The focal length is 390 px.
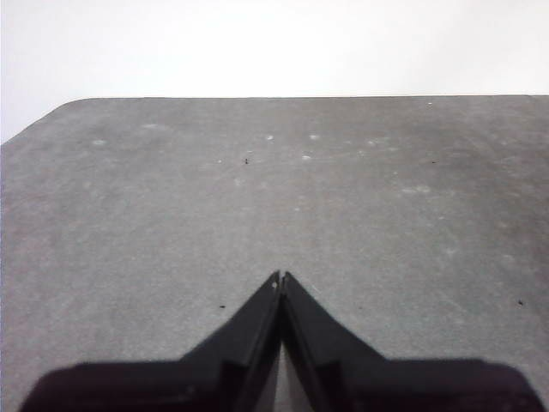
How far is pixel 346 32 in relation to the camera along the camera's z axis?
0.665 m

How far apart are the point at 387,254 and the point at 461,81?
1.719ft

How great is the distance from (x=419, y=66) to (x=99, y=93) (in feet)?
1.891

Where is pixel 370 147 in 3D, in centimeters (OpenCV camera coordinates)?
(12.0, -8.0, 52.3)

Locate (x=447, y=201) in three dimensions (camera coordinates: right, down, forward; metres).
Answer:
(0.172, -0.005, 0.405)

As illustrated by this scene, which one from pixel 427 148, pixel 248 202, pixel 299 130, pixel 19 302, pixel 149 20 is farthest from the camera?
pixel 149 20

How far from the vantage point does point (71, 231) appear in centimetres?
35.9

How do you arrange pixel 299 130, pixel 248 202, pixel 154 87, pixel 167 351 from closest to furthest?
1. pixel 167 351
2. pixel 248 202
3. pixel 299 130
4. pixel 154 87

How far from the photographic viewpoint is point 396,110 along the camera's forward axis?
65.2 centimetres

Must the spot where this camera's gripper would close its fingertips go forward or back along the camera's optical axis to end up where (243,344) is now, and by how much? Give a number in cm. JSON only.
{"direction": "back", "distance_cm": 4.9}

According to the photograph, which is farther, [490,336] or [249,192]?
[249,192]

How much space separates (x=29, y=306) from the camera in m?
0.279

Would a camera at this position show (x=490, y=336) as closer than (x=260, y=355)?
No

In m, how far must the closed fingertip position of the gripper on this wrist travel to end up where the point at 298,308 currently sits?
0.031

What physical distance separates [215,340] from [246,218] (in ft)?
0.958

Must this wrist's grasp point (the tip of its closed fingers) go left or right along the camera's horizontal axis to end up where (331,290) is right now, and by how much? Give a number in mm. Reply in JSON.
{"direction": "right", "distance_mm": 38}

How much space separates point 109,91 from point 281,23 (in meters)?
0.331

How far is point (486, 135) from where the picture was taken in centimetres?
56.0

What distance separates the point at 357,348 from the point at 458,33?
729 mm

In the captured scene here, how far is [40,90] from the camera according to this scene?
0.702 m

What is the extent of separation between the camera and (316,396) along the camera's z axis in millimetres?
75

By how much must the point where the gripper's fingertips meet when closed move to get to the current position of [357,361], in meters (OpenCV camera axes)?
(0.011, -0.004, -0.075)

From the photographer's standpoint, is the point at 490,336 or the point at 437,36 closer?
the point at 490,336

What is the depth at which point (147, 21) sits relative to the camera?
25.58 inches

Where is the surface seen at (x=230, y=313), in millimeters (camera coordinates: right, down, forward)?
(-36, 75, 274)

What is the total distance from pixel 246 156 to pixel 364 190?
0.161m

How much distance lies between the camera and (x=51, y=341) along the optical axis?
254 millimetres
